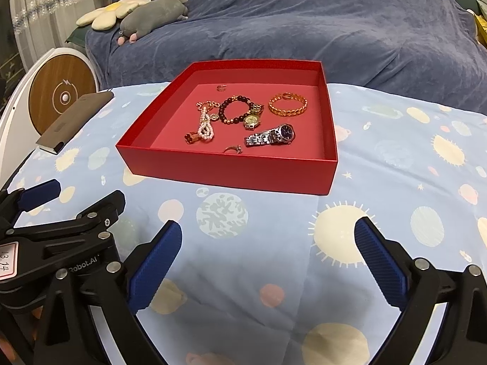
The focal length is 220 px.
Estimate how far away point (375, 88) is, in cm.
71.2
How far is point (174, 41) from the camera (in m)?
0.788
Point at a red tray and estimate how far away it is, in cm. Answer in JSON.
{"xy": [155, 149], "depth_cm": 20.1}
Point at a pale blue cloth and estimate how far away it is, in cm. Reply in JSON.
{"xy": [266, 267], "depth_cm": 16.4}
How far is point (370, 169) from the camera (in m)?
0.231
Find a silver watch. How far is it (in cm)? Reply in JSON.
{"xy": [280, 135], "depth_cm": 26.0}
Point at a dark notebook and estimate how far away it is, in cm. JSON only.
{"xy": [88, 105], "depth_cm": 38.0}
